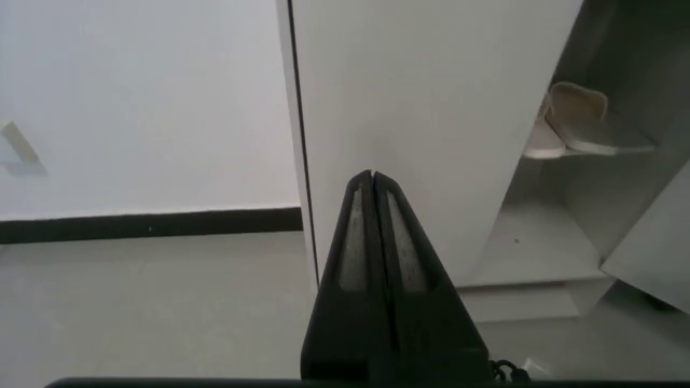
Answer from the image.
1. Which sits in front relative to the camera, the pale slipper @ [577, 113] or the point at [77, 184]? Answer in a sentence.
Between the pale slipper @ [577, 113] and the point at [77, 184], the one closer to the camera is the pale slipper @ [577, 113].
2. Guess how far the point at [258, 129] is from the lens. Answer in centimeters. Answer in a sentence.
The camera is separated from the point at [258, 129] by 66.4 centimeters.
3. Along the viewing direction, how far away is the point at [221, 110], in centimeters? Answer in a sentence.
The point at [221, 110] lies at roughly 63.5 centimeters from the camera.
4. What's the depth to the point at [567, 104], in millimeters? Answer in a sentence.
The point at [567, 104] lies at roughly 532 millimeters from the camera.
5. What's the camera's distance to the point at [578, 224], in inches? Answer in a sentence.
From the viewpoint of this photo, the point at [578, 224] is 25.8 inches away.
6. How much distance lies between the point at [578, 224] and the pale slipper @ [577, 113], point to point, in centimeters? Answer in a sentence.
The point at [578, 224] and the pale slipper @ [577, 113] are 23.4 centimeters apart.
